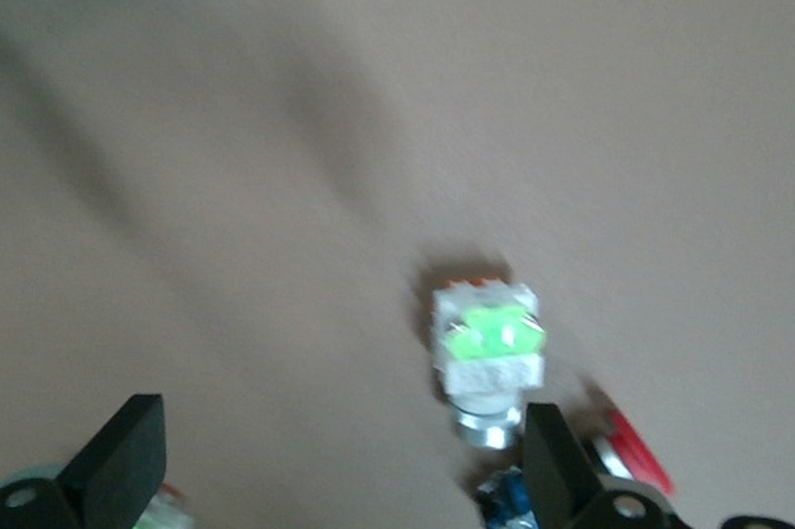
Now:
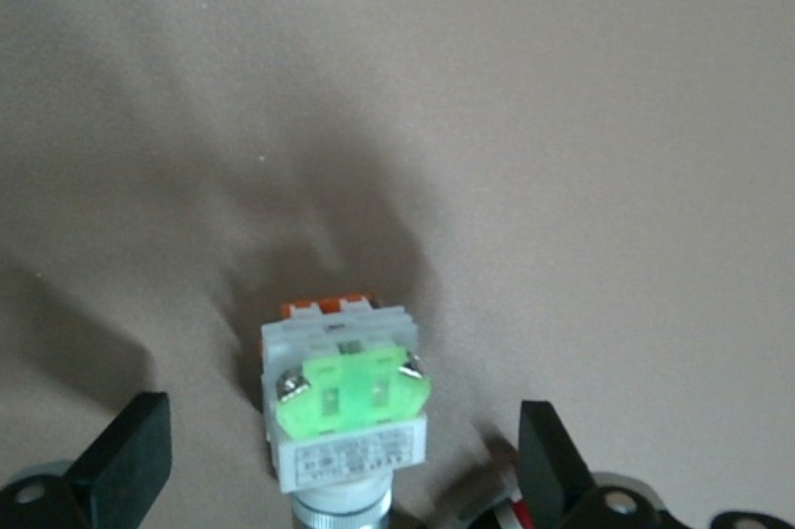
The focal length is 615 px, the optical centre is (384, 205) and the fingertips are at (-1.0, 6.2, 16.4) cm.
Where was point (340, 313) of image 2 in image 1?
[483, 286]
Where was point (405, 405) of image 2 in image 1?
[525, 344]
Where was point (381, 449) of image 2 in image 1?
[510, 372]
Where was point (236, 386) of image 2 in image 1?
[415, 334]
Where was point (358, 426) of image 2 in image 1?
[495, 355]
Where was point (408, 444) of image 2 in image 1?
[527, 371]
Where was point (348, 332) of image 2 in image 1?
[489, 297]
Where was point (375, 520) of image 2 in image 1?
[504, 425]
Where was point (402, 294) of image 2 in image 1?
[524, 277]
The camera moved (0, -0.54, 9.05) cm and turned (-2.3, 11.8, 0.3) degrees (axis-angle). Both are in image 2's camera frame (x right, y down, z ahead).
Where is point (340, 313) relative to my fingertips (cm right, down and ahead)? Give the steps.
Same point in image 1: (483, 286)
Lens distortion: small
Corrected for the turn = (483, 286) rotated by (2.3, -11.8, -0.3) degrees = (356, 260)
Parallax in y = 260 - 313 = -53 px
Pixels from centre = 260 - 205 = 55 px
Depth = (focal length * move down - pixels from centre * move ahead) / parallax = (615 * (-0.54) - 55 * 9.05) / (-53) = (-332.1 - 497.75) / (-53) = -829.85 / (-53) = 15.7 cm
Right of the camera = (x - centre x) * depth / focal length = (340 - 384) * 15.7 / 615 = -1.1 cm
Down from the camera = (y - centre y) * depth / focal length = (313 - 205) * 15.7 / 615 = 2.8 cm
Offset = (right, down, depth) - fingertips = (-1.1, 2.8, 15.7) - (-1.0, 6.2, 16.4) = (-0.1, -3.4, -0.7) cm
If I closed now, would that point be between the fingertips? no
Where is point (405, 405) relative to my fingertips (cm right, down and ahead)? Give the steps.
Same point in image 1: (525, 344)
Lens distortion: small
Corrected for the turn = (525, 344) rotated by (2.3, -11.8, -0.3) degrees = (396, 315)
Parallax in y = 315 - 405 = -90 px
Pixels from centre = 315 - 205 = 110 px
Depth = (focal length * move down - pixels from centre * move ahead) / parallax = (615 * (-0.54) - 110 * 9.05) / (-90) = (-332.1 - 995.5) / (-90) = -1327.6 / (-90) = 14.8 cm
Right of the camera = (x - centre x) * depth / focal length = (405 - 384) * 14.8 / 615 = 0.5 cm
Down from the camera = (y - centre y) * depth / focal length = (405 - 205) * 14.8 / 615 = 4.8 cm
Offset = (right, down, depth) - fingertips = (0.5, 4.8, 14.8) - (-1.0, 6.2, 16.4) = (1.5, -1.4, -1.6) cm
If I closed now, would that point be between the fingertips? maybe
